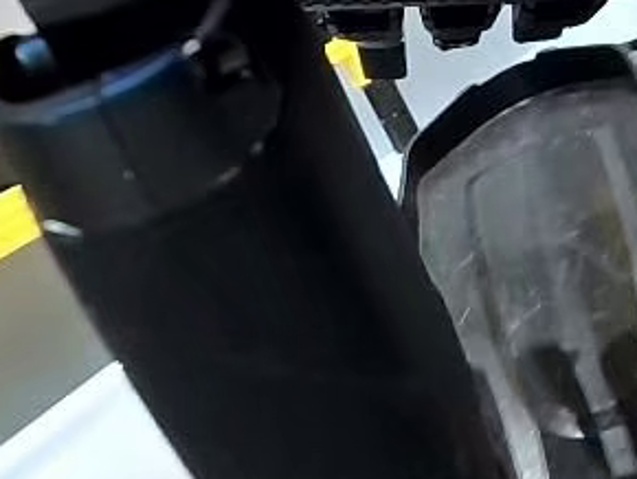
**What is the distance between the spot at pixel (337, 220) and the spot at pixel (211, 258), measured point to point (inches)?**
0.5 inches

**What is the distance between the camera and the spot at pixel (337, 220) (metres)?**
0.064 metres

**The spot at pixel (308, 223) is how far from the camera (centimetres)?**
6.3 centimetres

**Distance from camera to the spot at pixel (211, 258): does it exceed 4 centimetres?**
yes

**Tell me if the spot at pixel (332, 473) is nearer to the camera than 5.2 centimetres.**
no

